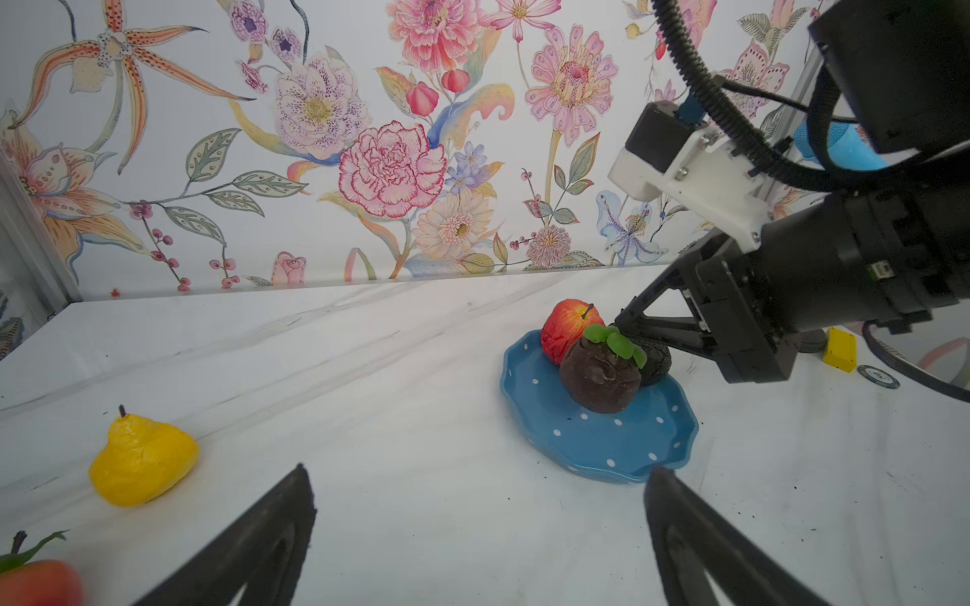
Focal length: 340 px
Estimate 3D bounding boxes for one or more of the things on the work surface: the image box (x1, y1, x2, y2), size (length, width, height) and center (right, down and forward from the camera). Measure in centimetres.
yellow pear: [89, 406, 200, 507], [4.4, 4.1, 5.5], [-23.8, 10.8, 24.0] cm

